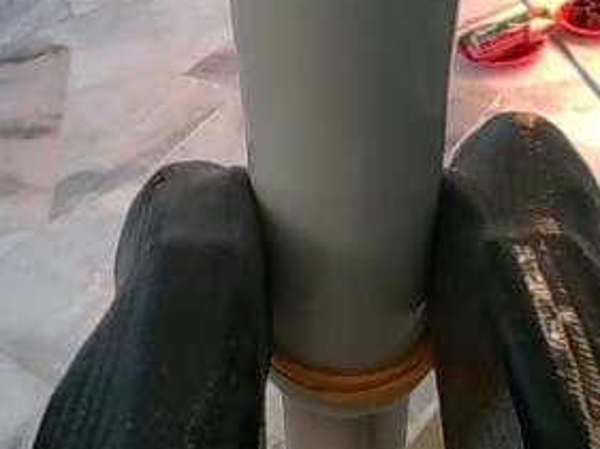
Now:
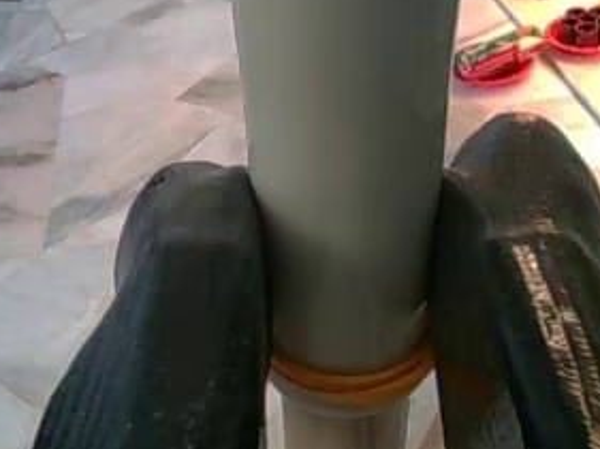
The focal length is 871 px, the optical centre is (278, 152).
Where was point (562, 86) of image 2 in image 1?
[572, 69]
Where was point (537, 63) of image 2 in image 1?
[547, 44]
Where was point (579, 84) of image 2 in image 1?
[589, 67]
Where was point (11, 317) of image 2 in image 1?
[16, 289]
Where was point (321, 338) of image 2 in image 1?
on the gripper
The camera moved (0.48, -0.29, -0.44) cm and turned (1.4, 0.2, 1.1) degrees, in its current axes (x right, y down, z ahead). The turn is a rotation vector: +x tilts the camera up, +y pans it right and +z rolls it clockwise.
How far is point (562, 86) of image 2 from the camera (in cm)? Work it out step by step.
Match in image 1: (572, 69)
Lens distortion: small
With the camera's turn undone = (572, 69) rotated by (-1.4, -0.2, -1.1) degrees = (567, 85)
Disparity in x = 567 − 562 = 5 px, too small to triangulate
Depth ≈ 146.2 cm
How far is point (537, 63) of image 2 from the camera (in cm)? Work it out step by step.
Match in image 1: (547, 44)
Lens distortion: small
With the camera's turn undone = (547, 44) rotated by (-1.4, -0.2, -1.1) degrees = (541, 61)
Disparity in x = 541 − 537 = 4 px, too small to triangulate
Depth ≈ 153.4 cm
